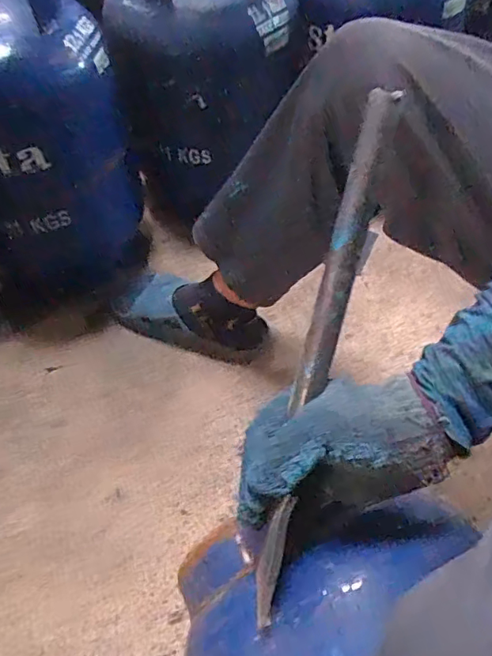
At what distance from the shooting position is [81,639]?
1.942ft

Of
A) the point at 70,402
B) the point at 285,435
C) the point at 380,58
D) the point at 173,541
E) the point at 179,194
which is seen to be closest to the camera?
the point at 285,435

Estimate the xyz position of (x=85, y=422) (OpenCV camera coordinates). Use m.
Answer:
(-0.239, 0.141, 0.759)

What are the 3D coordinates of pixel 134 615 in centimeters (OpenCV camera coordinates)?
(-13.4, 34.3, 60.7)

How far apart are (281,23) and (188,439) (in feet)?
2.038

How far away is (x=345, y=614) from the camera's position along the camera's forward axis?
34.7 centimetres

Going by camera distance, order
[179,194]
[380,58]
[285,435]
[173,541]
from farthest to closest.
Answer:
[179,194]
[173,541]
[380,58]
[285,435]

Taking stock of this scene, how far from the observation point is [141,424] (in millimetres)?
751

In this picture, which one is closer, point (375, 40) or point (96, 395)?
point (375, 40)

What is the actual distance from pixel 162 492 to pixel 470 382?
48.5 centimetres

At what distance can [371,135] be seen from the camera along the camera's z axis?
311 mm

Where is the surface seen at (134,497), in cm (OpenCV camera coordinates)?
(-15.1, 22.8, 68.4)

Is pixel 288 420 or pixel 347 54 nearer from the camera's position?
pixel 288 420

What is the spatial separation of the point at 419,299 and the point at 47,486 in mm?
655

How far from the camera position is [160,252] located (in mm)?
926

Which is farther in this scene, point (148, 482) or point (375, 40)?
point (148, 482)

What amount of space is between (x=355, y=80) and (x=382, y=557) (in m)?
0.386

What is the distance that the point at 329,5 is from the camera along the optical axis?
767 millimetres

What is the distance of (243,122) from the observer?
2.746ft

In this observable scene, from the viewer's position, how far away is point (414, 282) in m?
0.892

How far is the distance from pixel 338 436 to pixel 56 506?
20.12 inches

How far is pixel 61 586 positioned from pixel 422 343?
62.4cm

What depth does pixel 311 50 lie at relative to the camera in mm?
795
